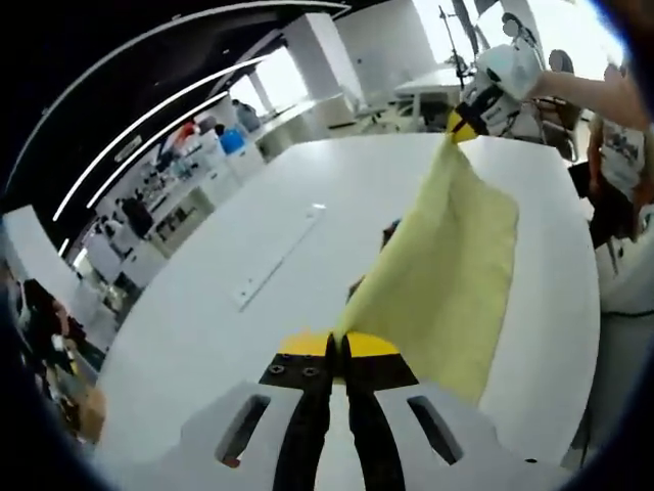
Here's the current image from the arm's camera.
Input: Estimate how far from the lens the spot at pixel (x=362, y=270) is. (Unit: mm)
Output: roughly 335 millimetres
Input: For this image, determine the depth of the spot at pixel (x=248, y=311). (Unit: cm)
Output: roughly 36.0 centimetres
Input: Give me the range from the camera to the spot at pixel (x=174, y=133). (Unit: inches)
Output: roughly 160.5 inches
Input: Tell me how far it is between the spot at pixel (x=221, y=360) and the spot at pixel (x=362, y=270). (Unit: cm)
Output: roughly 29.1 centimetres
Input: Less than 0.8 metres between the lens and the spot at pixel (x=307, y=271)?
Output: yes
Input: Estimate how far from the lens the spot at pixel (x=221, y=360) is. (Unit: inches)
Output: roughly 11.7 inches
